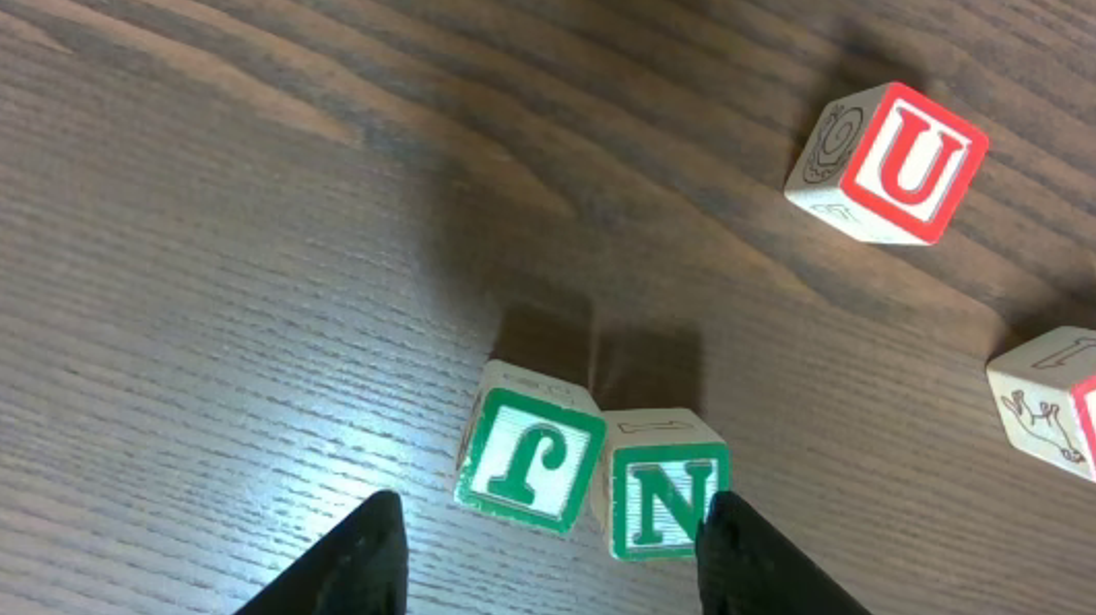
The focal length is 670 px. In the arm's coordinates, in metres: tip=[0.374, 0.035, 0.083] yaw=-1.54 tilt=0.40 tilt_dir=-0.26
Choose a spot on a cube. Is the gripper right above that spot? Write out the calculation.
Cube: at (535, 430)
Going straight down, the gripper lands at: (510, 419)
Offset right in the image: about 0.006 m
Offset up in the image: about -0.003 m
Image right, in the arm's axes = (cos(yaw), sin(yaw)) = (cos(-1.54), sin(-1.54)) = (0.031, -1.000)
Image up, in the arm's axes = (-sin(yaw), cos(yaw)) = (1.000, 0.031)
Move = offset right * image right + offset up * image up = 0.006 * (0.031, -1.000) + (-0.003) * (1.000, 0.031) = (-0.003, -0.006) m
New position = tip + move = (0.374, 0.035) + (-0.003, -0.006) = (0.371, 0.029) m
Distance to move = sqrt((-0.003)^2 + (-0.006)^2) = 0.007 m
Lined up (within 0.02 m)? 0.007 < 0.02, so yes
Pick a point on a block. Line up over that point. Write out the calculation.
Block: at (894, 155)
Going straight down, the gripper lands at: (510, 419)
Offset right in the image: about 0.092 m
Offset up in the image: about 0.062 m
Image right, in the arm's axes = (cos(yaw), sin(yaw)) = (cos(-1.54), sin(-1.54)) = (0.031, -1.000)
Image up, in the arm's axes = (-sin(yaw), cos(yaw)) = (1.000, 0.031)
Move = offset right * image right + offset up * image up = 0.092 * (0.031, -1.000) + 0.062 * (1.000, 0.031) = (0.065, -0.090) m
New position = tip + move = (0.374, 0.035) + (0.065, -0.090) = (0.439, -0.055) m
Distance to move = sqrt(0.065^2 + (-0.090)^2) = 0.111 m
Lined up to begin with (within 0.02 m)? 0.111 >= 0.02, so no
